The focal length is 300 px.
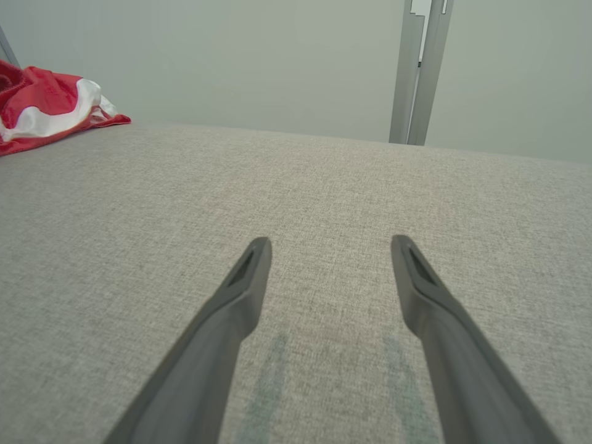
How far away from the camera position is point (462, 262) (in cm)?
16.0

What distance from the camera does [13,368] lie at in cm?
13.3

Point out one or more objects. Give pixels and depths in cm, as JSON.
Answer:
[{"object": "garment", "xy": [18, 111], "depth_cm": 32.9}]

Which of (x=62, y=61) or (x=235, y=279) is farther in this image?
(x=62, y=61)

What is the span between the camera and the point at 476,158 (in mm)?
281

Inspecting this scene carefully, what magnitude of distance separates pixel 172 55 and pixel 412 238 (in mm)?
690

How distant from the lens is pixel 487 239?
17.3 cm

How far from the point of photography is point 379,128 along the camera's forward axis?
604 millimetres

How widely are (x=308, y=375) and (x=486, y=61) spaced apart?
58.6cm

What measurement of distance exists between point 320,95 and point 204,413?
0.62 meters

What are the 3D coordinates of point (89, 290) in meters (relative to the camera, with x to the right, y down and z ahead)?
(-0.106, 0.036, 0.162)

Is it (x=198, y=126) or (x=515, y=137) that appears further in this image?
(x=515, y=137)

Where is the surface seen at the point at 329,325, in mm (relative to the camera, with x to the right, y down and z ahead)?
(15, 47, 136)

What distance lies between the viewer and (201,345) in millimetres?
68

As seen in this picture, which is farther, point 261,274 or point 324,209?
point 324,209

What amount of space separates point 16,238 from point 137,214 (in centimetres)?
7.5

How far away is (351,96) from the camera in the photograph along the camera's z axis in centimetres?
58.5

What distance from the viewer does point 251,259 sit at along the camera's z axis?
96 millimetres
